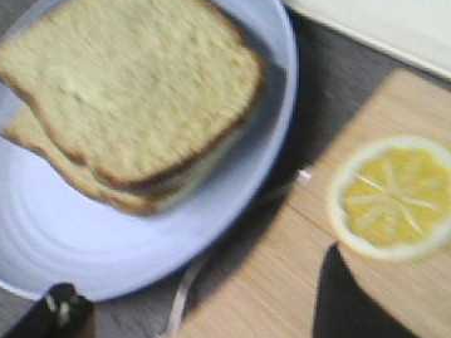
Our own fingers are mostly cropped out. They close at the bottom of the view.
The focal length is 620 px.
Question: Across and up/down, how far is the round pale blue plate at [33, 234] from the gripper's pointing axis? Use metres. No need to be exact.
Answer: 0.09 left, 0.10 down

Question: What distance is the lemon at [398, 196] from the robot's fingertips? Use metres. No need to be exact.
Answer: 0.17

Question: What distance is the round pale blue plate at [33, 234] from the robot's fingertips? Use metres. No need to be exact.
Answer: 0.26

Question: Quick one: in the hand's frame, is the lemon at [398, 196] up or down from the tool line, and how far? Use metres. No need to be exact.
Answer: 0.04 down

